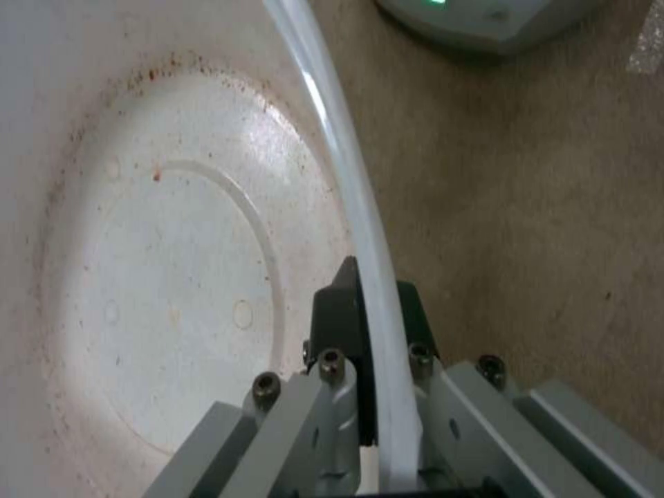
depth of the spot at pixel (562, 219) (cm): 64.0
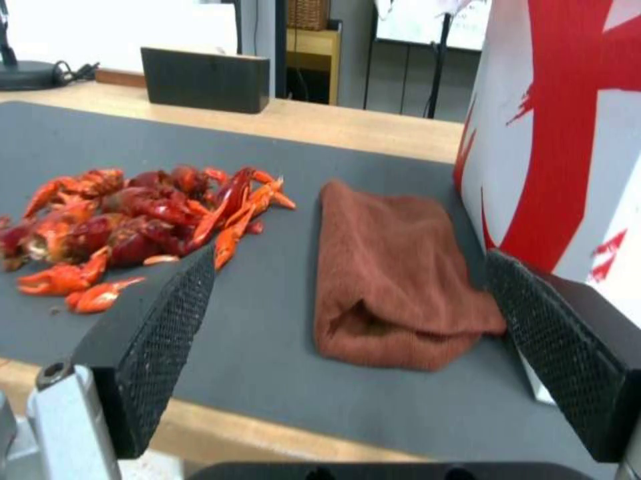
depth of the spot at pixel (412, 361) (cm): 20.3
